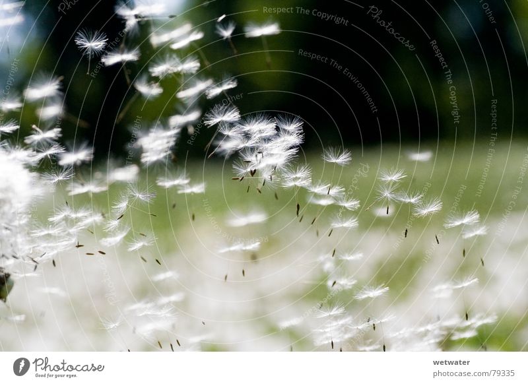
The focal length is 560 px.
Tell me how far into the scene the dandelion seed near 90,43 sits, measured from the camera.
18.9 cm
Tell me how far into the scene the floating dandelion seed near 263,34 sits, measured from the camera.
19.0 cm
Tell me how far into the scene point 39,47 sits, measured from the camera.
19.1 cm
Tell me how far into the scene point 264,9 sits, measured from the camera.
18.9 cm
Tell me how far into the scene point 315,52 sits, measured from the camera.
19.2 cm
